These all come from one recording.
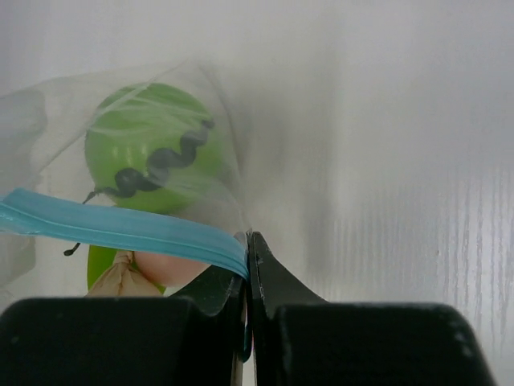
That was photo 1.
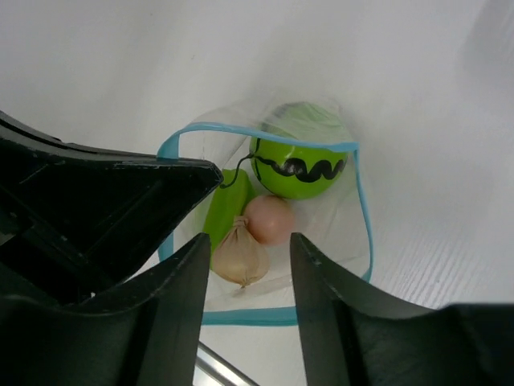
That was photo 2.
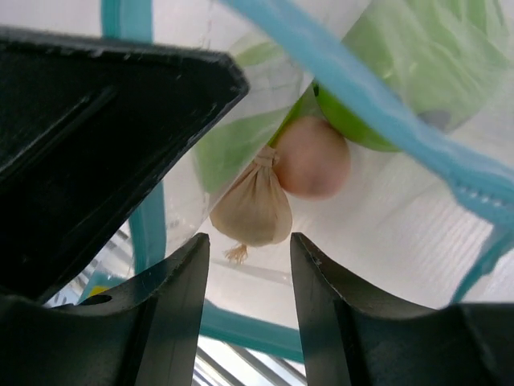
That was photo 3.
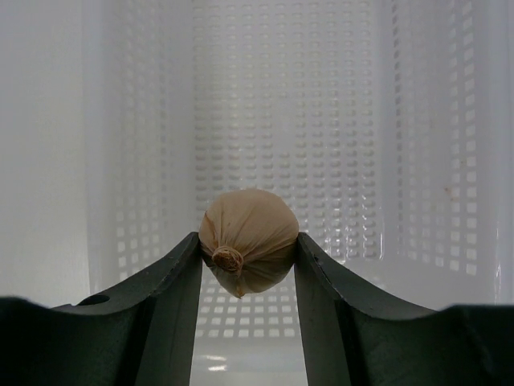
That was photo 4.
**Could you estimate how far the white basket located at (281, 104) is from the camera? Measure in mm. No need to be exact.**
294

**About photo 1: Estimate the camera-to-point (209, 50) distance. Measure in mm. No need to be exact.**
247

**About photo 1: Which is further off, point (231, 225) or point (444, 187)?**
point (231, 225)

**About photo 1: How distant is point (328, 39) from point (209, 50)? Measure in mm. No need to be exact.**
93

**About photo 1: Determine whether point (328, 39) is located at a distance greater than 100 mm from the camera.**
Yep

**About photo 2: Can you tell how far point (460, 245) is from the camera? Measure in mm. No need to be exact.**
273

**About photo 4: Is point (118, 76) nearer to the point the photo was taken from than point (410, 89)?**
Yep

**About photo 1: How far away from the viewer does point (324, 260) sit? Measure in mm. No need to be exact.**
211

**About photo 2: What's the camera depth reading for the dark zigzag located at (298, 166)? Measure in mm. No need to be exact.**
242

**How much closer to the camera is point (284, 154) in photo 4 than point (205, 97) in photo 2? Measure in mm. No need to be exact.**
57

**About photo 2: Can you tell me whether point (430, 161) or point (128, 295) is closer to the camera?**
point (128, 295)

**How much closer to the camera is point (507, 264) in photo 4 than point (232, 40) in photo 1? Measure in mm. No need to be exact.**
49

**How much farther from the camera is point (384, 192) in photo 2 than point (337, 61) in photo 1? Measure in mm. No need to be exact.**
84

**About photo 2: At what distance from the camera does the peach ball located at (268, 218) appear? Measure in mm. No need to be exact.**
258

